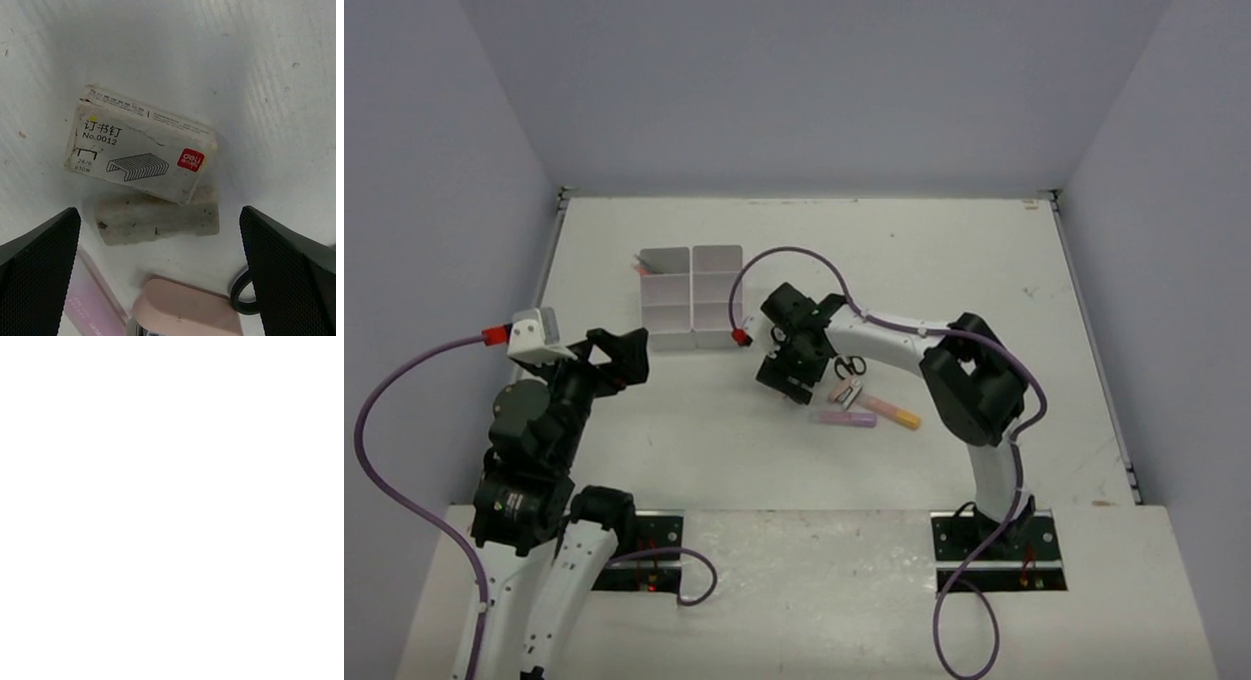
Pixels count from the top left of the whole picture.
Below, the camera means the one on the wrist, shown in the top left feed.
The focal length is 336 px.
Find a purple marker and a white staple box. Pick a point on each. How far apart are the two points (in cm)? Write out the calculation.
Purple marker: at (96, 308), depth: about 18.2 cm
White staple box: at (138, 152), depth: about 12.5 cm
Difference in the image plane: about 8.7 cm
Depth difference = 18.2 - 12.5 = 5.7 cm
Straight-line distance = sqrt(difference in the image plane^2 + depth difference^2) = sqrt(8.7^2 + 5.7^2) = 10.4 cm
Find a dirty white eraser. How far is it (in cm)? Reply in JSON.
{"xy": [156, 217], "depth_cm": 14.9}
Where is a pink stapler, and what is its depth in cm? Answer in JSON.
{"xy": [194, 329], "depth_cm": 16.9}
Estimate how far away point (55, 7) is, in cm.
11.4
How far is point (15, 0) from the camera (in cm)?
11.2
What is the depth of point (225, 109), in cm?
13.4
